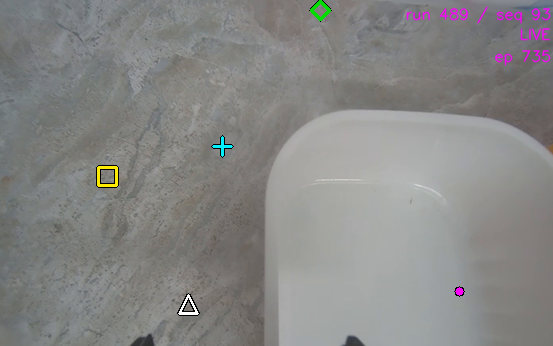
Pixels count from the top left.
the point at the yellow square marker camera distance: 0.181 m
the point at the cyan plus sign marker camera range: 0.202 m
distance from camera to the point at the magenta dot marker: 0.184 m
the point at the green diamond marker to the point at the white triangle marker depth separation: 0.095 m
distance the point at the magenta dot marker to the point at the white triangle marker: 0.177 m
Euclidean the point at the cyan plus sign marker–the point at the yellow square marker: 0.085 m
